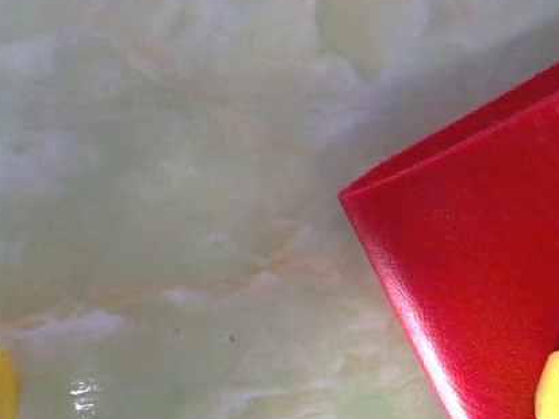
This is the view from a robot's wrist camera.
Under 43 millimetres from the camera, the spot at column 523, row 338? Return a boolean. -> false
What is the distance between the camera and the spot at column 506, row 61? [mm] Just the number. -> 98
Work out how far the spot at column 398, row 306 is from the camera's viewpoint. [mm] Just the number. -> 92
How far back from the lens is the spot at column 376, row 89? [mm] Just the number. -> 96
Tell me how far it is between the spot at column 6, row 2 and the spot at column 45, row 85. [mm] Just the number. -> 15
